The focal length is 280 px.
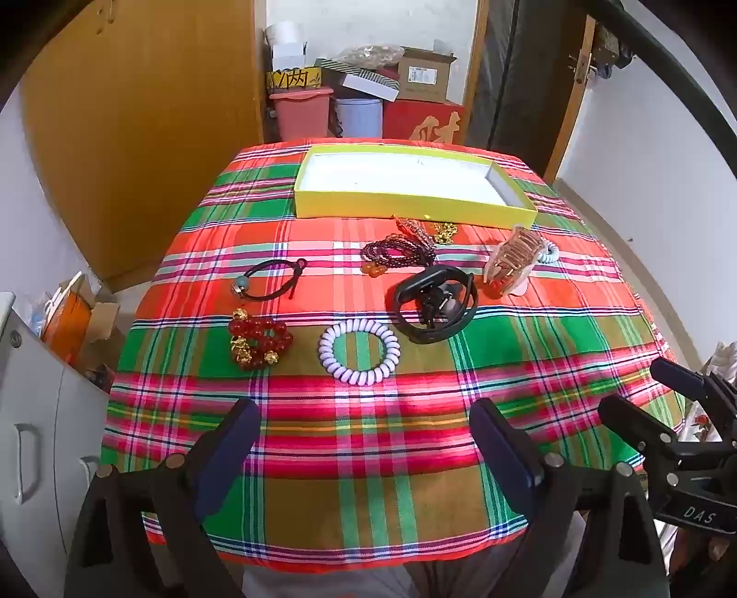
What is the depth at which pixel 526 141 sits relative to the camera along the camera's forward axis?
60.83 inches

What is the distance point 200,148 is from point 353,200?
65.5 cm

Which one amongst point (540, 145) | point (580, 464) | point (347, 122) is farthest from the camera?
point (540, 145)

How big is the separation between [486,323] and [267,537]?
0.216 metres

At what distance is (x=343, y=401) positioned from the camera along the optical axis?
0.173m

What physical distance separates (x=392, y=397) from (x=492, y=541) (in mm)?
117

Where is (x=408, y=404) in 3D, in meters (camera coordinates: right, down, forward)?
(0.027, 0.053, 0.173)

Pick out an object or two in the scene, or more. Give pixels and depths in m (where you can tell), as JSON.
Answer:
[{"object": "yellow box", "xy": [406, 209], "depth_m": 0.280}, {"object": "table", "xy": [369, 460], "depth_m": 0.151}, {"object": "lilac coil band", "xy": [359, 352]}]

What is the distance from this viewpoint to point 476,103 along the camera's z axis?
1.297 meters

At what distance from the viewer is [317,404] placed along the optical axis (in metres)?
0.171

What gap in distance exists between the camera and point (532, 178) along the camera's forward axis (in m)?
0.420

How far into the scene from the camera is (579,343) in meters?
0.205

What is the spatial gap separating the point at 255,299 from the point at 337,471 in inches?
5.64

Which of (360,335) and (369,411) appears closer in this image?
(369,411)

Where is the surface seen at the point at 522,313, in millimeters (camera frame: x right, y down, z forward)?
(138, -7, 222)

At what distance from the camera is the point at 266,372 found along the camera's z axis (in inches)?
7.11

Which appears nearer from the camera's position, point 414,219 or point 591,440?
point 591,440

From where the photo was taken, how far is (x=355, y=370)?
18.7cm
